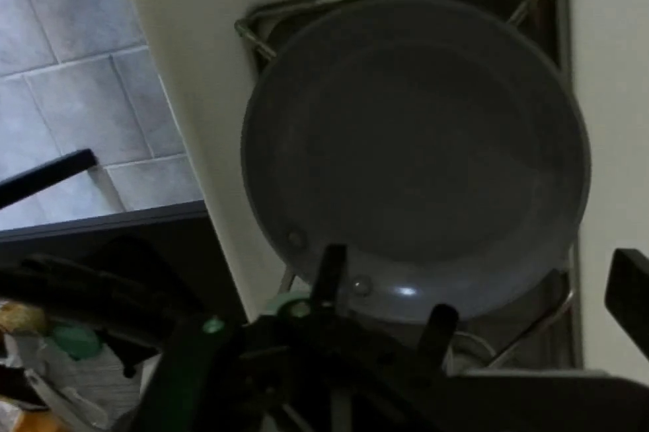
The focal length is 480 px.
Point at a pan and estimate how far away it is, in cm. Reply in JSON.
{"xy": [417, 143], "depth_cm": 31.1}
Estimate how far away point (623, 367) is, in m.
0.43
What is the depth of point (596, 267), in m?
0.40
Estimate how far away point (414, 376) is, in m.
0.08
